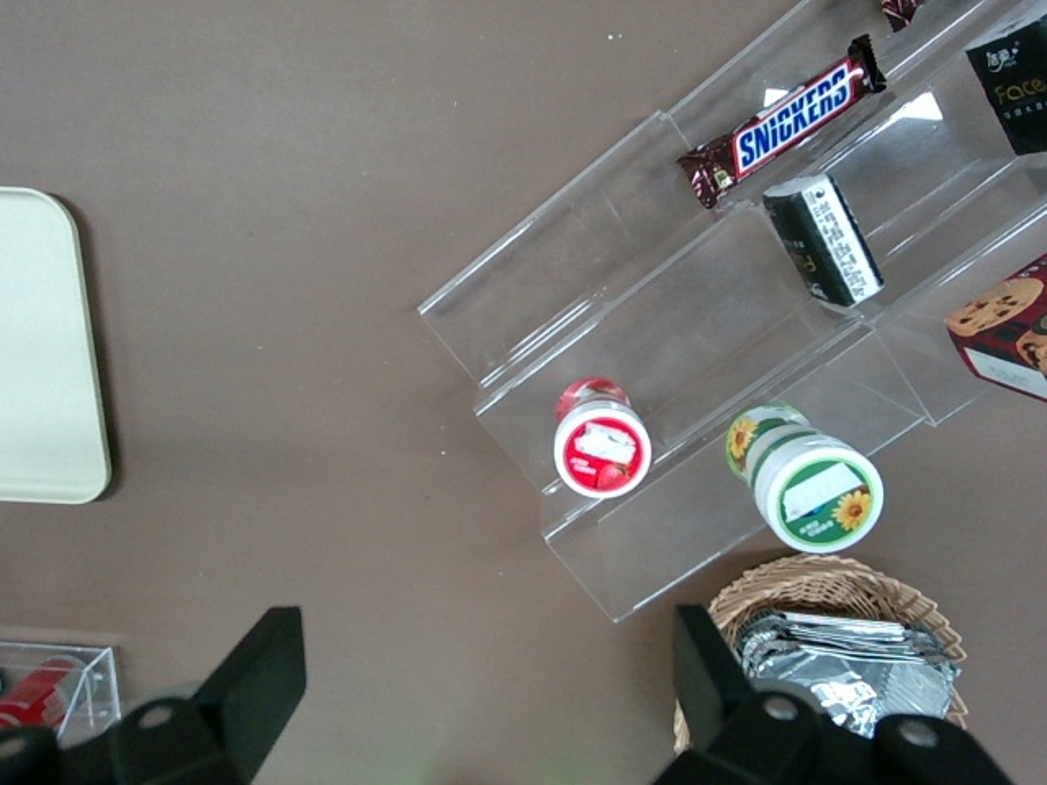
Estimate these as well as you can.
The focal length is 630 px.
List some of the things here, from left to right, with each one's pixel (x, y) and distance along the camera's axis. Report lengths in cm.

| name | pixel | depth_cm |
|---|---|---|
| red soda can | [44, 697] | 57.6 |
| white plastic tray | [53, 444] | 54.5 |
| clear acrylic display stand | [94, 702] | 60.6 |
| white red round container | [601, 445] | 35.2 |
| clear acrylic display stand | [622, 275] | 49.6 |
| clear plastic bin | [622, 216] | 48.5 |
| chocolate candy bar | [725, 161] | 43.0 |
| clear plastic bin | [730, 309] | 49.8 |
| wicker basket | [800, 583] | 53.0 |
| chocolate candy bar | [813, 221] | 34.8 |
| white green round container | [817, 493] | 29.2 |
| silver foil package | [859, 672] | 48.0 |
| red cookie box | [1002, 334] | 31.2 |

